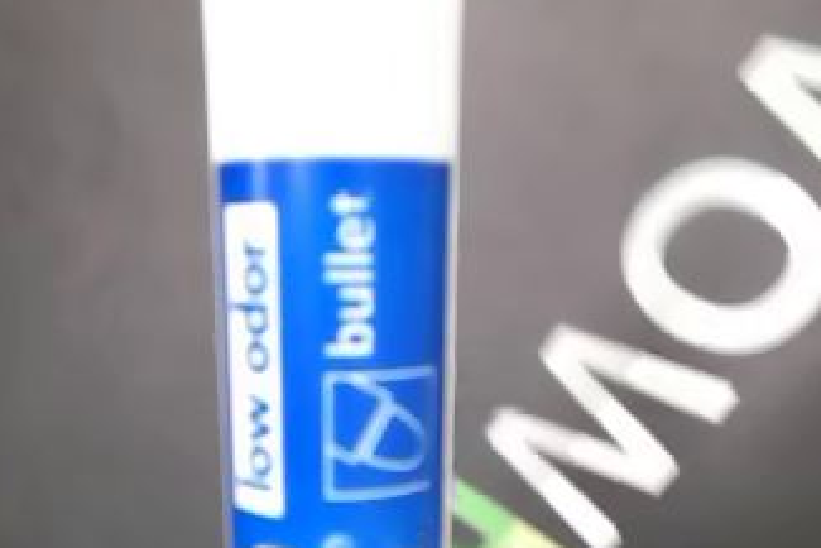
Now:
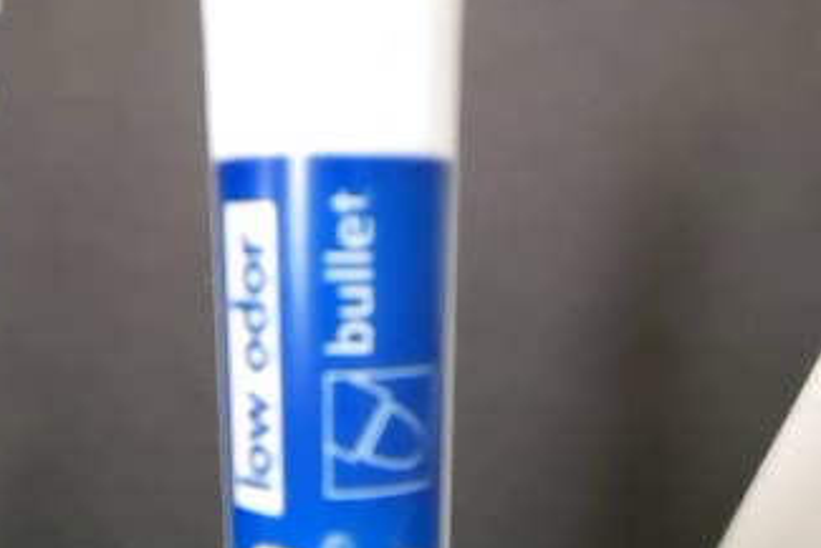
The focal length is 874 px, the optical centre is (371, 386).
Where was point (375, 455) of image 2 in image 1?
moved
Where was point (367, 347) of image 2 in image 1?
moved
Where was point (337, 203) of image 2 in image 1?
moved
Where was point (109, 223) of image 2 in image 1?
out of view
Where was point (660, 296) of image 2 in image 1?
out of view
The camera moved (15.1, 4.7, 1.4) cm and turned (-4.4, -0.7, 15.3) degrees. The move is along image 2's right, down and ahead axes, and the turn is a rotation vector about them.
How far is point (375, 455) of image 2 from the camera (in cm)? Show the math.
In image 1: it moved, so can't triangulate
Depth ≈ 7.4 cm
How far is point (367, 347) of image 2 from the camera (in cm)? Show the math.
In image 1: it moved, so can't triangulate
Depth ≈ 7.2 cm
